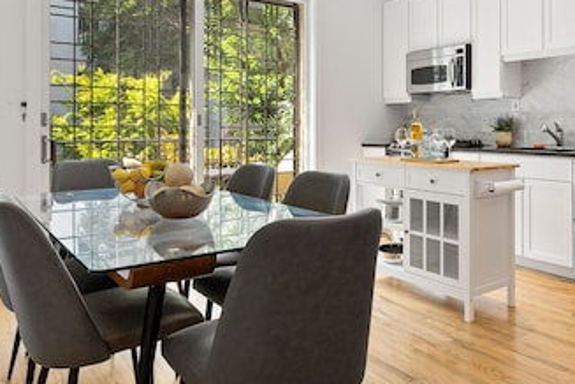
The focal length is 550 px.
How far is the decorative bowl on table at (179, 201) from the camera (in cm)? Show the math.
Edge pixels: (146, 200), (210, 203)
Real span ≈ 23.2 cm
Span in the image = √((210 - 146)² + (203 - 200)²) = 64 px
Depth = focal length × real span / span in the image = 550 × 23.2 / 64 = 199.4 cm
